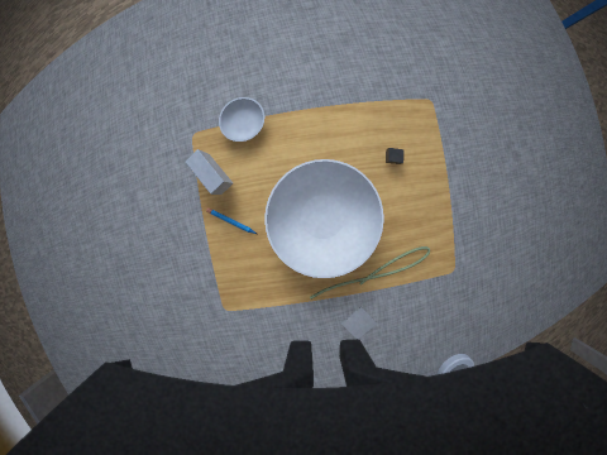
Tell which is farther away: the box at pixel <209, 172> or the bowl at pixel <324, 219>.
The bowl.
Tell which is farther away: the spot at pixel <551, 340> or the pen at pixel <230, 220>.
The spot at pixel <551, 340>.
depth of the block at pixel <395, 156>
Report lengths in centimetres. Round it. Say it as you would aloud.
Forty-one centimetres.
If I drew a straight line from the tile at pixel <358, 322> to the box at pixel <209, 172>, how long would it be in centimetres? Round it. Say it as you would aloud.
Thirty-six centimetres.
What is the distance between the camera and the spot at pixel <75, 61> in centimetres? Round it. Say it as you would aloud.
Forty centimetres.
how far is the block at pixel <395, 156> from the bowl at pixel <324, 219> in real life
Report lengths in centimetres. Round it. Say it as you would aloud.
Sixteen centimetres.
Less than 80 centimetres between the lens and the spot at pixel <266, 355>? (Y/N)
Y.
